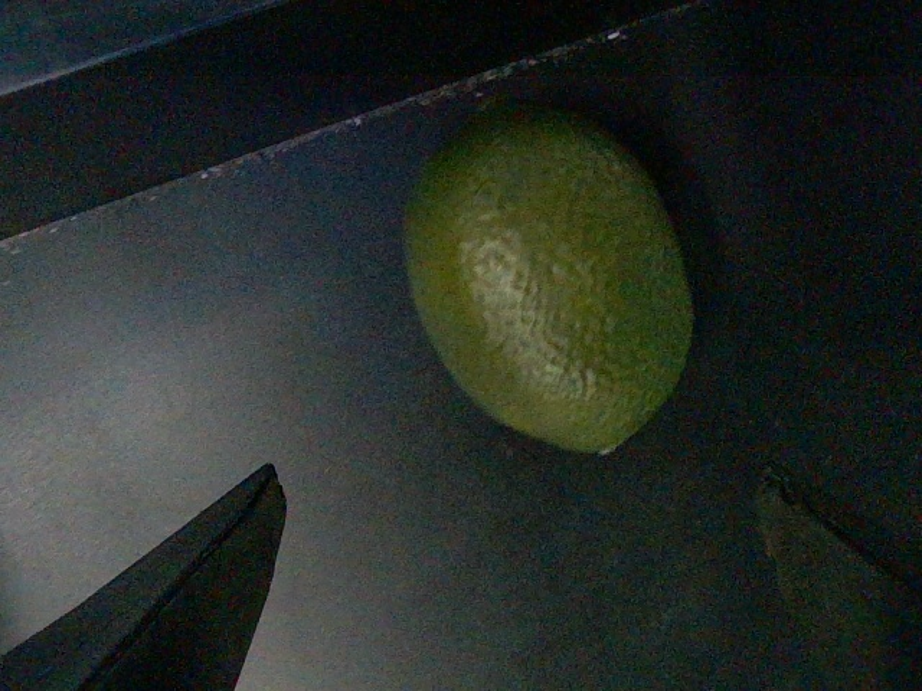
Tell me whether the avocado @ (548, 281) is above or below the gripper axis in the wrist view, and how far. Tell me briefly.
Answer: Shift 0.025 meters up to line up.
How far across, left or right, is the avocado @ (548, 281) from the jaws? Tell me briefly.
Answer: I'd say 0.009 meters to the right.
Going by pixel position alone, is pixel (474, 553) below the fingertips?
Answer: Yes.
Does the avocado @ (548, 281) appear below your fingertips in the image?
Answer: No.
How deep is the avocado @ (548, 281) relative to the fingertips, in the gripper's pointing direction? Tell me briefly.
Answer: Around 0.030 meters to go.
